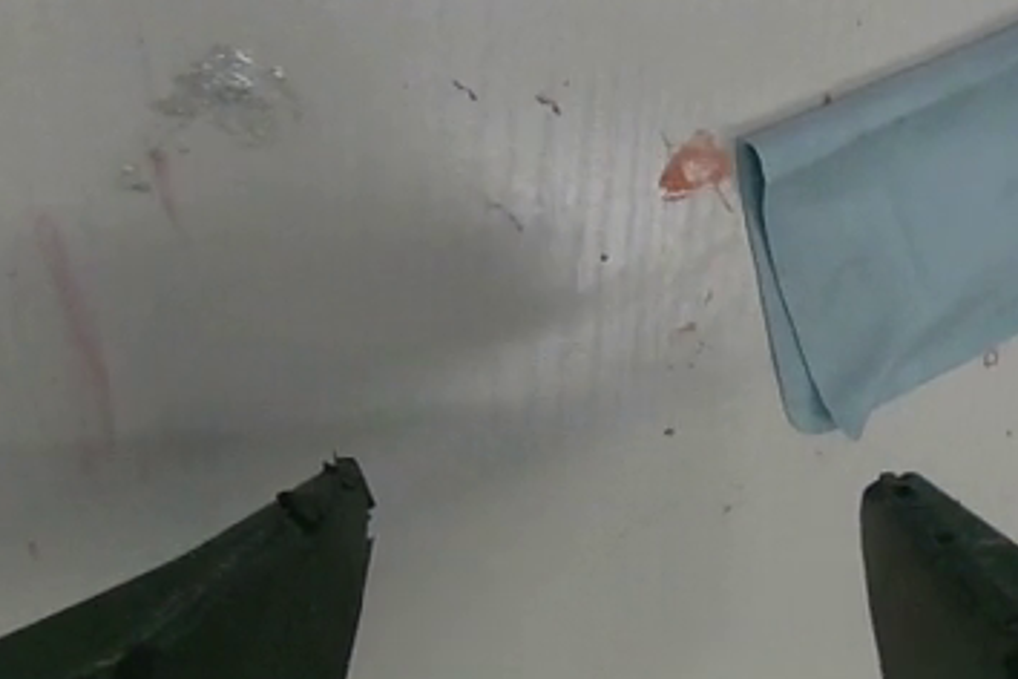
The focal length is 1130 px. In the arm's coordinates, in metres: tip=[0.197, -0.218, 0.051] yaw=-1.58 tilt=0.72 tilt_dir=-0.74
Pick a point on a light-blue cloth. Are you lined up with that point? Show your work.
Light-blue cloth: at (964, 197)
Spot straight below the gripper: (504, 398)
Gap right in the picture ≈ 0.094 m
Gap up in the picture ≈ 0.022 m
Picture right, in the arm's axes = (cos(yaw), sin(yaw)) = (cos(-1.58), sin(-1.58)) = (-0.009, -1.000)
Picture up, in the arm's axes = (-sin(yaw), cos(yaw)) = (1.000, -0.009)
Move = gap right × picture right + gap up × picture up = 0.094 × (-0.009, -1.000) + 0.022 × (1.000, -0.009) = (0.021, -0.094) m
New position = tip + move = (0.197, -0.218) + (0.021, -0.094) = (0.218, -0.312) m
Length of the move = √(0.021² + (-0.094)²) = 0.096 m
Lined up (within 0.02 m)? 0.096 ≥ 0.02, so no
